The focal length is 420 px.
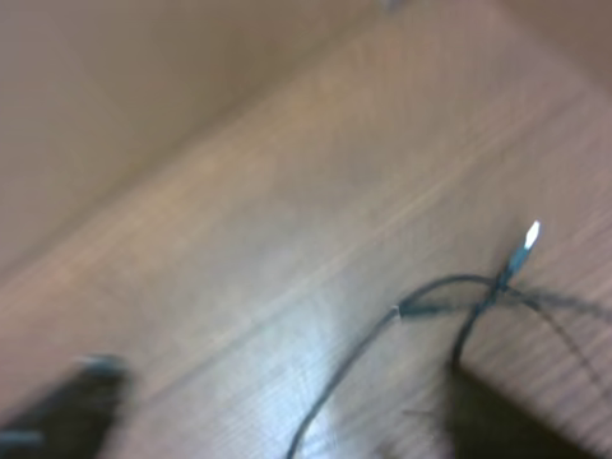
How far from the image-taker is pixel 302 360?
0.293 m

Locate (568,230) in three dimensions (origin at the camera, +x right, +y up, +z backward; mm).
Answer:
(179, 0, -288)

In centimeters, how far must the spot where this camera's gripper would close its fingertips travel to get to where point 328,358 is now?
20.4

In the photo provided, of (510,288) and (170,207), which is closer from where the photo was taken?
(510,288)

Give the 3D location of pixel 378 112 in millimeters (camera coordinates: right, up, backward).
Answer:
(58, 95, -338)

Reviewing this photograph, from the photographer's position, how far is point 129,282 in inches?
13.03

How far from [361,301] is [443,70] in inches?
7.82

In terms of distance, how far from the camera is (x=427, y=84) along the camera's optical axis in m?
0.338

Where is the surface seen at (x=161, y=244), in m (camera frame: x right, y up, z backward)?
(-0.119, -0.012, -0.336)

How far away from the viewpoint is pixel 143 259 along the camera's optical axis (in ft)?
1.100

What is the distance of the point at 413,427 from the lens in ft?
0.884

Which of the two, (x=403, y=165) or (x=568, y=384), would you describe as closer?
(x=568, y=384)

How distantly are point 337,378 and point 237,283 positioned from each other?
0.100m

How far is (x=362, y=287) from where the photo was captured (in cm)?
30.0

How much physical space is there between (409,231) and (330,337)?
0.314 feet

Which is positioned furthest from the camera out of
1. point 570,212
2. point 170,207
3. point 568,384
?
point 170,207

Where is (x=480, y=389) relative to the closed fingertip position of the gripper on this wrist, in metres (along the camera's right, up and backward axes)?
(0.040, 0.001, 0.008)

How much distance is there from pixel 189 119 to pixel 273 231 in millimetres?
125

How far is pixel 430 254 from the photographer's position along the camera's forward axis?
0.980 ft

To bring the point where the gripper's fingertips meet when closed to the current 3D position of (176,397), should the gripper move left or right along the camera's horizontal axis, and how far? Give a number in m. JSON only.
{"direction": "left", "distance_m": 0.091}

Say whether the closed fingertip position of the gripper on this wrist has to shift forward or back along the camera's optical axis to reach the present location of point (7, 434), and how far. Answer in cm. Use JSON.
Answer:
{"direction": "back", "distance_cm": 3.6}

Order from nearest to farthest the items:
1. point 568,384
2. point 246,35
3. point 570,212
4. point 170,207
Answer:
point 568,384
point 570,212
point 246,35
point 170,207

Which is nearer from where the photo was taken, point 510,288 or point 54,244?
point 510,288

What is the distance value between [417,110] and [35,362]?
0.370 m

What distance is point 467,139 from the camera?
319 mm

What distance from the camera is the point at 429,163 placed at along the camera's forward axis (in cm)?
31.8

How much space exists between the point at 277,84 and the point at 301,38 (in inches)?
1.73
